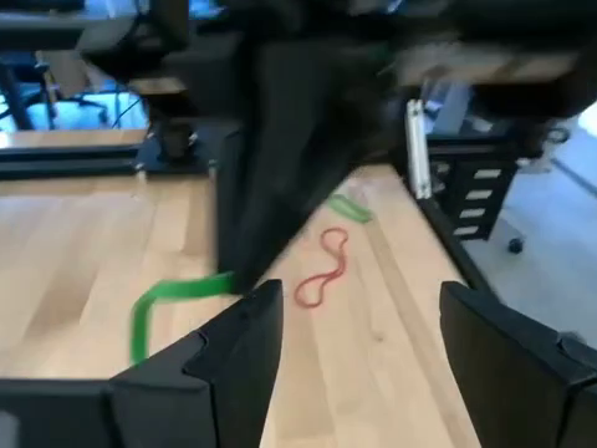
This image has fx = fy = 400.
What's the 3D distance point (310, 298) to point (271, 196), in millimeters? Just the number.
329

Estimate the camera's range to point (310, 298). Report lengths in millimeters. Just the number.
444

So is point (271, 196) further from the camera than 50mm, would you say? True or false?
true

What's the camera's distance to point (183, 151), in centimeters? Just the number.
63.9

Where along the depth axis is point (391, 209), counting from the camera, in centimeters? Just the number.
58.6

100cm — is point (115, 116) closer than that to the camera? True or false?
false

